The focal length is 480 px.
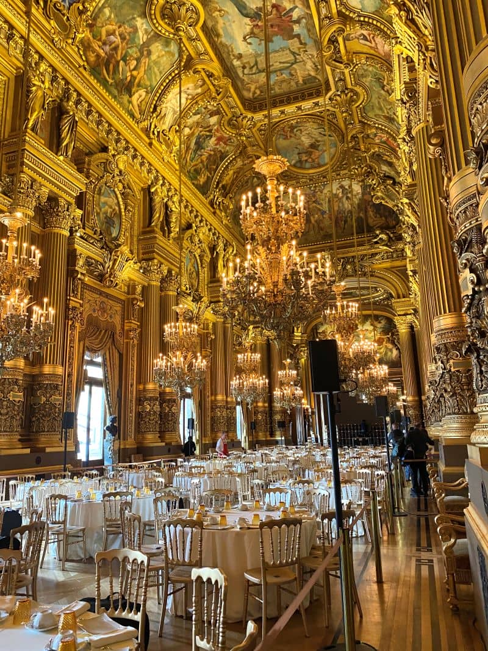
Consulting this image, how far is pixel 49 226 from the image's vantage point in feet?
36.8

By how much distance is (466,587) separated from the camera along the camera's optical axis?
15.6 ft

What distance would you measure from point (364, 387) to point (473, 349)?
485 inches

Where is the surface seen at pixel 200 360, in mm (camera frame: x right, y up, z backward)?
(-1078, -875, -11766)

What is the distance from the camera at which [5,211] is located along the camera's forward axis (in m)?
9.77

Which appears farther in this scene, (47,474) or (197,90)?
(197,90)

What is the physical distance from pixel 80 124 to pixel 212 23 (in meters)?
4.81

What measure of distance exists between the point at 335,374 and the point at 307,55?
13.9 m

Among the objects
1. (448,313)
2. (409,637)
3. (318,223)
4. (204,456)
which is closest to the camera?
(409,637)

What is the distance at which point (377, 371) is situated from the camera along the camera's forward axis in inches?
621

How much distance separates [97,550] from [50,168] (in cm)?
833

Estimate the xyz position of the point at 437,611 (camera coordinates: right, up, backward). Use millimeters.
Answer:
(1712, -2524, -4207)

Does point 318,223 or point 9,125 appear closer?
point 9,125

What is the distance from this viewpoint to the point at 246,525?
4.77 metres

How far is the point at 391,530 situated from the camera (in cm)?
752

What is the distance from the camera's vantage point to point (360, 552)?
21.3 feet

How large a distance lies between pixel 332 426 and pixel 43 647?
2384 mm

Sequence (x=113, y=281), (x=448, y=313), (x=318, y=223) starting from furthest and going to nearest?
(x=318, y=223)
(x=113, y=281)
(x=448, y=313)

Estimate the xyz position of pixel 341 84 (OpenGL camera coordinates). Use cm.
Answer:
(313, 776, -1532)

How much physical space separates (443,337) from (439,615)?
3485 mm

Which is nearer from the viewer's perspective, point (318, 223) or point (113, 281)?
point (113, 281)

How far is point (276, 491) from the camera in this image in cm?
732

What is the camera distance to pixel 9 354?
7090 mm
